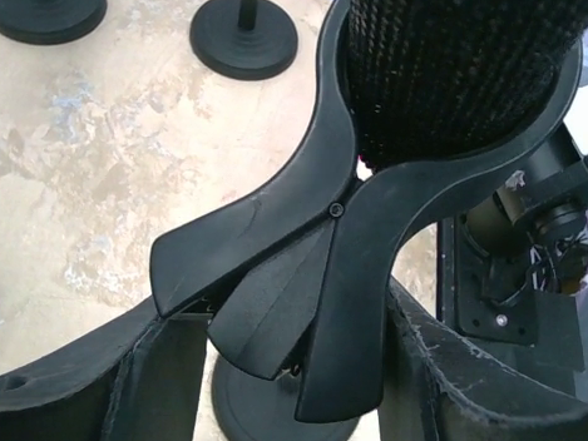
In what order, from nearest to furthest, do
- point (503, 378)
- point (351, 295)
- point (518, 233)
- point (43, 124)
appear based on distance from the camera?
point (503, 378), point (351, 295), point (518, 233), point (43, 124)

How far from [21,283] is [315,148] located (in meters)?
0.364

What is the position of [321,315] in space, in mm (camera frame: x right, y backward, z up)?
(5, -99, -17)

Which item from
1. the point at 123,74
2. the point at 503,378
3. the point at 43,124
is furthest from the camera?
the point at 123,74

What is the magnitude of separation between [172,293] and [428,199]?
54mm

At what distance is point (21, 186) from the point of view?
0.437m

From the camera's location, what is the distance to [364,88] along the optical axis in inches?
4.12

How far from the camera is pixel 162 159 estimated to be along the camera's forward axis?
18.46 inches

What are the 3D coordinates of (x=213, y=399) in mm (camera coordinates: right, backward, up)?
(-10, -68, -22)

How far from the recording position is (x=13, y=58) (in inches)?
19.40

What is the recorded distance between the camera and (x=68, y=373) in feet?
0.248

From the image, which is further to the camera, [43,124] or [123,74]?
[123,74]

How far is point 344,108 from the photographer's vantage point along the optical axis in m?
0.106

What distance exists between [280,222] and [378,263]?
0.067 ft

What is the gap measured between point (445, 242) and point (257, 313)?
0.396 meters

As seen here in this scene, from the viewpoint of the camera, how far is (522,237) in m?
0.426

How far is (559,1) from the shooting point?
70mm

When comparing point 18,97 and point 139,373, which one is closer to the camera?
point 139,373

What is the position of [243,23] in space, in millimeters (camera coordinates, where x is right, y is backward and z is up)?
(-49, -526, 195)

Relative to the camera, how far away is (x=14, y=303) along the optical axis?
395mm

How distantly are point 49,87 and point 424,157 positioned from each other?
0.462 meters

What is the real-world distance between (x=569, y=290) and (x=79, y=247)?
412 millimetres

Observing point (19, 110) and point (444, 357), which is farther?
point (19, 110)
